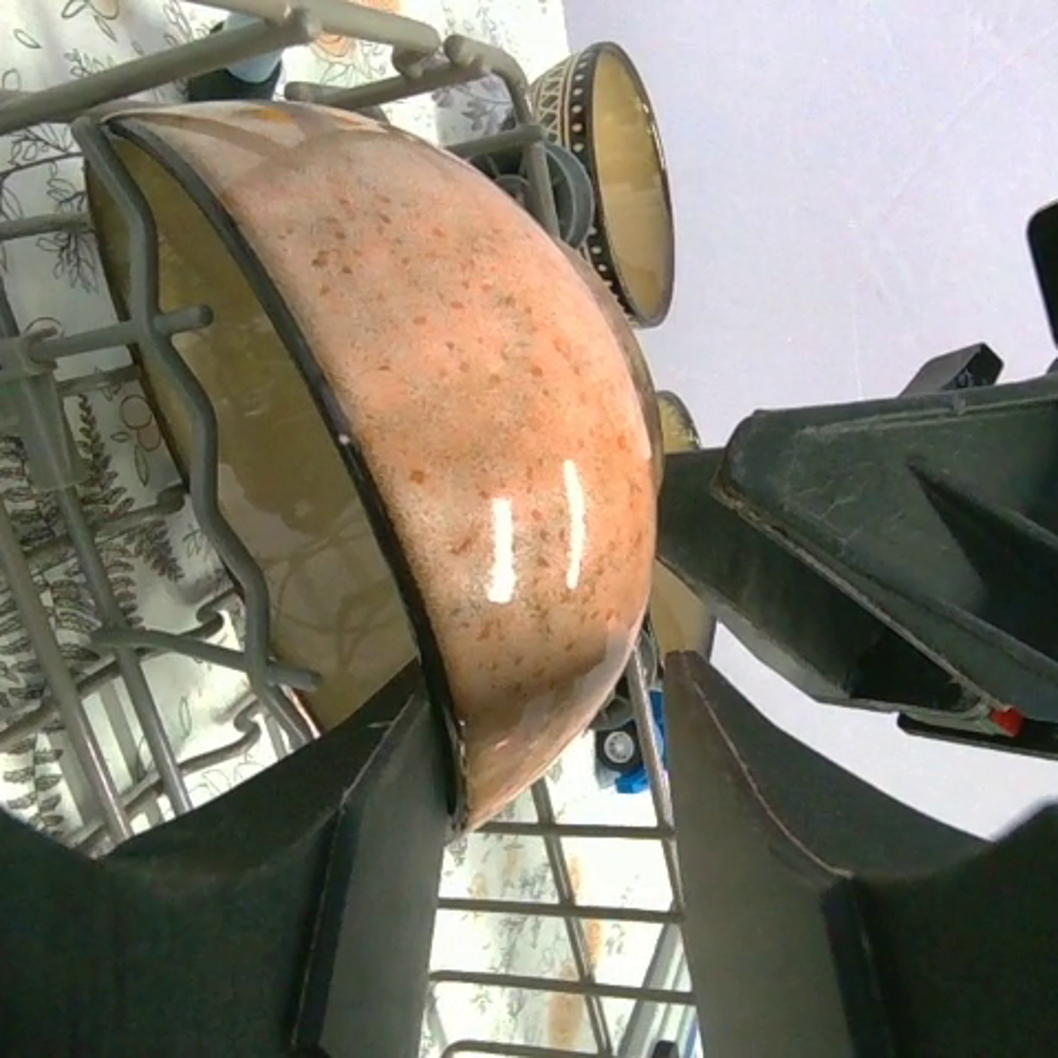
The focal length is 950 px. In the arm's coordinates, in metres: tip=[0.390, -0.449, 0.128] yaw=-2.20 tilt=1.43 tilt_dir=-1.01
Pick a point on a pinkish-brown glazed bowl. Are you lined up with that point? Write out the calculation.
Pinkish-brown glazed bowl: at (406, 362)
Spot straight below the gripper: (50, 689)
Error right in the image ≈ -0.049 m, ignoring height (the point only appears right of the landing spot because of the viewpoint)
Error up in the image ≈ 0.027 m
Image right, in the arm's axes = (cos(yaw), sin(yaw)) = (cos(-2.20), sin(-2.20)) = (-0.589, -0.808)
Image up, in the arm's axes = (-sin(yaw), cos(yaw)) = (0.808, -0.589)
Move = error right × image right + error up × image up = -0.049 × (-0.589, -0.808) + 0.027 × (0.808, -0.589) = (0.051, 0.024) m
Target = tip + move = (0.390, -0.449) + (0.051, 0.024) = (0.441, -0.425) m
Distance to move = √(0.051² + 0.024²) = 0.056 m
Lined up (within 0.02 m)? 0.056 ≥ 0.02, so no
